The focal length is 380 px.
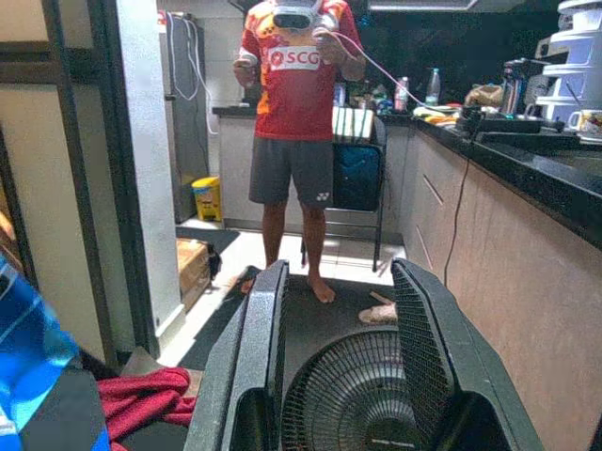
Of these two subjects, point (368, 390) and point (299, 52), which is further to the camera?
point (299, 52)

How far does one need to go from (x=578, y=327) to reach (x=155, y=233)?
1160 millimetres

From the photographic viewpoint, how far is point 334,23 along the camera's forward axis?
1.418 m

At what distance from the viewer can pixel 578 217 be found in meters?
0.486

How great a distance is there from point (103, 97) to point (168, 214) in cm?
46.5

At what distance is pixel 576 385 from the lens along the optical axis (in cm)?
48.7

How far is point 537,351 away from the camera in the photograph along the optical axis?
58.8 centimetres

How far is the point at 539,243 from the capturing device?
0.613 m

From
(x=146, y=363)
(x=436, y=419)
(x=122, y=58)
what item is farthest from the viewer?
(x=146, y=363)

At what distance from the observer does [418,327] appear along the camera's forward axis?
8.7cm

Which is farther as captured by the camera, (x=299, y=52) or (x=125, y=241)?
(x=299, y=52)

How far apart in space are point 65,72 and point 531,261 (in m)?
1.057

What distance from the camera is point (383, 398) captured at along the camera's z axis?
0.557m

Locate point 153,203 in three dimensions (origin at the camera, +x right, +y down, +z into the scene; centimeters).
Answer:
(-47.6, -5.5, 126.0)

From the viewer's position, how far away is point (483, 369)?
0.071 m

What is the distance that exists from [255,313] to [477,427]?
4.7cm

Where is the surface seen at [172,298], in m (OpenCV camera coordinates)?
(-0.474, 0.293, 1.439)

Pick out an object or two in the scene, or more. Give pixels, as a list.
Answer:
- person (298,114)
